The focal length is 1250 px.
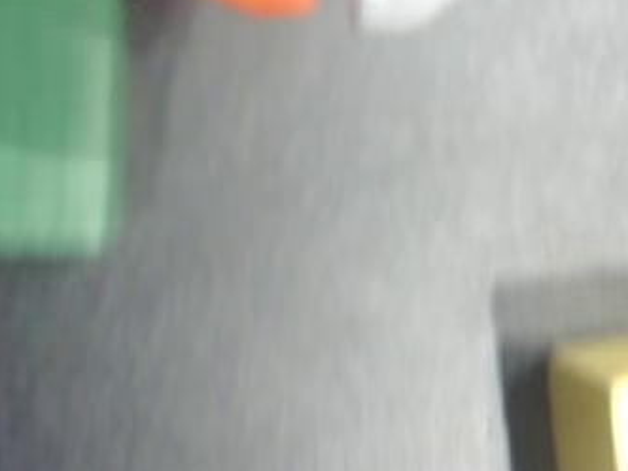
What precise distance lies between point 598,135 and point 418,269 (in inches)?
1.20

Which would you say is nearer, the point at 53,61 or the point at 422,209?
the point at 53,61

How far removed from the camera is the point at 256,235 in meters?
0.165

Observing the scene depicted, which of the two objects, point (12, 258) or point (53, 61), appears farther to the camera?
point (12, 258)

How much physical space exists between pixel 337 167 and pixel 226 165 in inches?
0.58

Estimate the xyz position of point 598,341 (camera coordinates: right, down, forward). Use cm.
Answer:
(3.9, 1.4, 16.7)

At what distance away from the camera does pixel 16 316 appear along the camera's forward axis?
0.164 metres

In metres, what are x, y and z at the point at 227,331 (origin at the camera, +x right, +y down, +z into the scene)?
(-0.011, 0.013, 0.166)

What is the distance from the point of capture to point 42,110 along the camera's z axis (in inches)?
5.31

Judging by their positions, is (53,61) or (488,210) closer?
(53,61)

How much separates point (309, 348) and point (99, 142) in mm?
46

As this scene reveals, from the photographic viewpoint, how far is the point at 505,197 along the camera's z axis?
0.166 metres

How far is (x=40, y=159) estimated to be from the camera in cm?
13.5

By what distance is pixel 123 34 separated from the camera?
15.9cm

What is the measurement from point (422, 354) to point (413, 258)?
1.3 centimetres

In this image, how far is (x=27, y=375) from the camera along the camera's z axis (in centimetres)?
16.5

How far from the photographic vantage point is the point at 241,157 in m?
0.165

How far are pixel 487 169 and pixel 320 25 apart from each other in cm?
2.9

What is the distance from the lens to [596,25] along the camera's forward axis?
0.166 m

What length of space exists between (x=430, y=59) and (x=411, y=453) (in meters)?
0.053

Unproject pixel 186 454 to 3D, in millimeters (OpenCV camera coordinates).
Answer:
(-17, 29, 166)
